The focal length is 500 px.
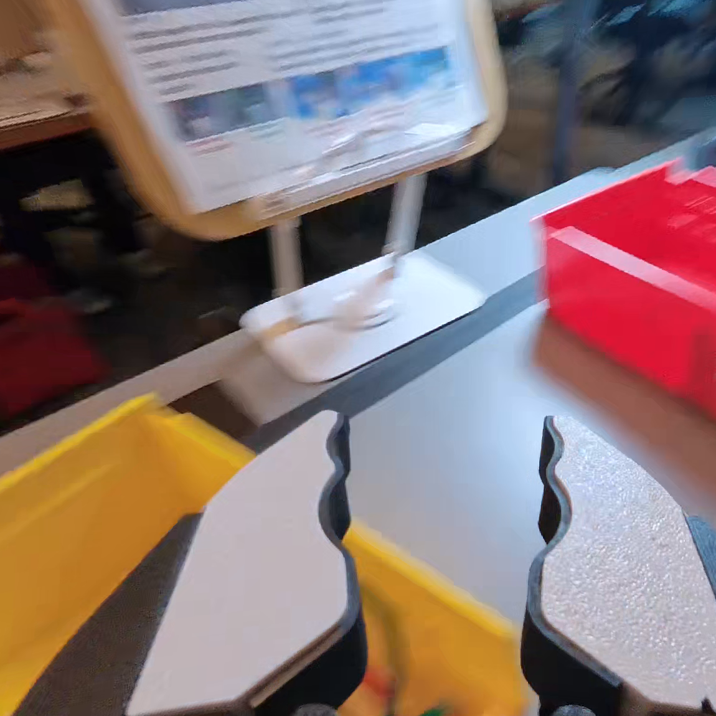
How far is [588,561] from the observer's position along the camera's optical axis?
0.236ft

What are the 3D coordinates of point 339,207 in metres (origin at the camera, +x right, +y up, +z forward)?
(-0.052, 0.684, 2.627)

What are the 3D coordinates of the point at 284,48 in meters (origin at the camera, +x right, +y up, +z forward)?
(-0.046, 0.218, 0.432)

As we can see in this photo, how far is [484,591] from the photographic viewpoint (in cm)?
30.5

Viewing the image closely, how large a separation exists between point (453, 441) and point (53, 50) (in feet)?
5.31

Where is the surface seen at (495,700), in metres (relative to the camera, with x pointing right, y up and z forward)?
(0.069, -0.173, 0.219)

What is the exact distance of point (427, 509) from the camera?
365 mm

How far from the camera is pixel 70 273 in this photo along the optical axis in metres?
2.33

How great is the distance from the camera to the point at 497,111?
0.52 metres

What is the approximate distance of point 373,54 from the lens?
0.46 m

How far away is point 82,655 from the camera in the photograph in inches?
2.68

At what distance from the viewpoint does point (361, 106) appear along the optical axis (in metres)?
0.46

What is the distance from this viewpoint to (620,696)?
0.05 metres

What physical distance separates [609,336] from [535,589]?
17.86 inches

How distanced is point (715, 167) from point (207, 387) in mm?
853
